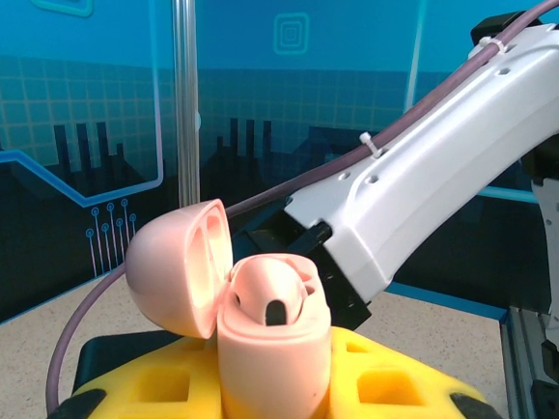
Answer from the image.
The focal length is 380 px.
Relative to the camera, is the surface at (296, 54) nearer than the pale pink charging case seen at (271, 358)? no
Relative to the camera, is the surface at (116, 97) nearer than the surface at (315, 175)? no
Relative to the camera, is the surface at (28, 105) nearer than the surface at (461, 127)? no
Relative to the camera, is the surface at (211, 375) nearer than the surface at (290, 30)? yes
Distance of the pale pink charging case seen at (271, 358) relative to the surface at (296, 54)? About 77.6 cm, straight-line.
